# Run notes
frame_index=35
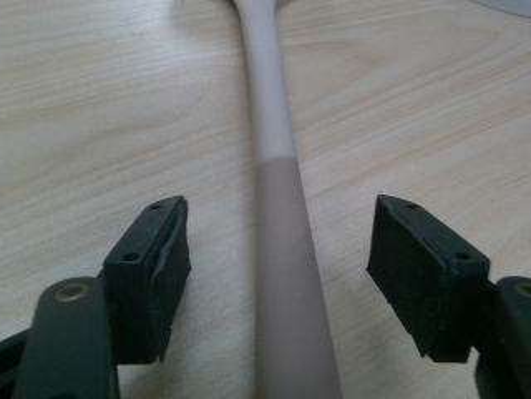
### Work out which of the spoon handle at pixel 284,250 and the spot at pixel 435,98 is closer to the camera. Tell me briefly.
Looks like the spoon handle at pixel 284,250.

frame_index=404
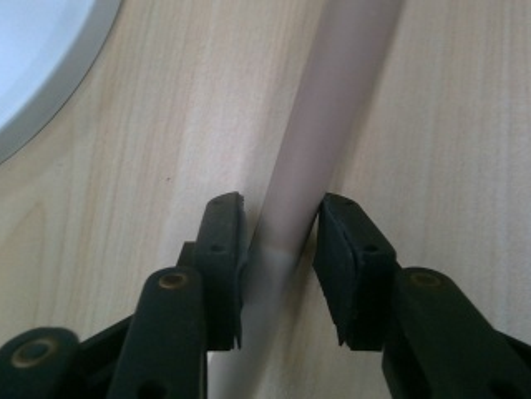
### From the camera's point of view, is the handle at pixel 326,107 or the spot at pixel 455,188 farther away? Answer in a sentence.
The spot at pixel 455,188 is the more distant one.

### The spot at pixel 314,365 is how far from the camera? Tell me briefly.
About 4.4 in from the camera.

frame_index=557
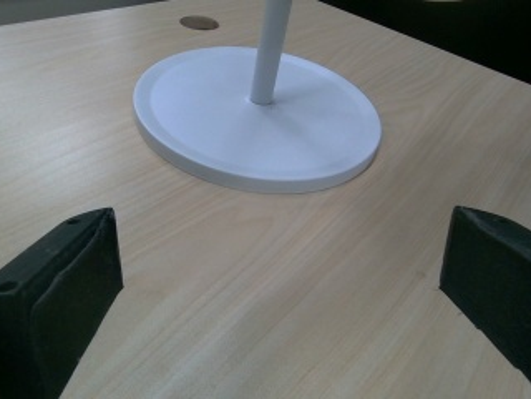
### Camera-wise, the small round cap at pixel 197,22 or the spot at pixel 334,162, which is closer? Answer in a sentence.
The spot at pixel 334,162 sits closer.

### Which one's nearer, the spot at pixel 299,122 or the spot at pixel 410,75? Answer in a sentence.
The nearer one is the spot at pixel 299,122.

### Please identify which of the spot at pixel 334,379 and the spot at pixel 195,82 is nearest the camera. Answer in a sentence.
The spot at pixel 334,379 is in front.

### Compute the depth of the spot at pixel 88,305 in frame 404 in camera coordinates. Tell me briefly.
Roughly 4.7 in from the viewpoint.

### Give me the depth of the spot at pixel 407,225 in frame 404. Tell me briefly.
Roughly 4.6 in from the viewpoint.

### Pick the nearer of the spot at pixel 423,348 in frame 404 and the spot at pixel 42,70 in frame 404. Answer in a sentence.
I'd say the spot at pixel 423,348 in frame 404.

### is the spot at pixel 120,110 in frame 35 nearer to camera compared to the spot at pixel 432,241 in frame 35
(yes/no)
No

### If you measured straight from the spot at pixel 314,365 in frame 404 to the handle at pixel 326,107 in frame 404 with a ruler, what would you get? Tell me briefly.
Around 3.0 in, point to point.

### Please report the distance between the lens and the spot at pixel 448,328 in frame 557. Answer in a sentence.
Its depth is about 7.7 in.

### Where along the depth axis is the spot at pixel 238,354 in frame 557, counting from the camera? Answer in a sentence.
It's 6.5 in away.

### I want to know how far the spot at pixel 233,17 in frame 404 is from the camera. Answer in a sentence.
Its depth is about 5.1 in.

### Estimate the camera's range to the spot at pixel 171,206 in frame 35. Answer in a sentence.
The camera is 3.4 in from the spot at pixel 171,206 in frame 35.

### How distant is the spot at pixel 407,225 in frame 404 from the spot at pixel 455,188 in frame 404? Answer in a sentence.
It comes to 0.7 in.

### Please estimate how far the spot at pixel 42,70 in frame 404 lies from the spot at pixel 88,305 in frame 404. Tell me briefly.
Around 3.2 in, point to point.

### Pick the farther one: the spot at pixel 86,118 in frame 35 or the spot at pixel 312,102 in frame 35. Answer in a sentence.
The spot at pixel 312,102 in frame 35 is more distant.

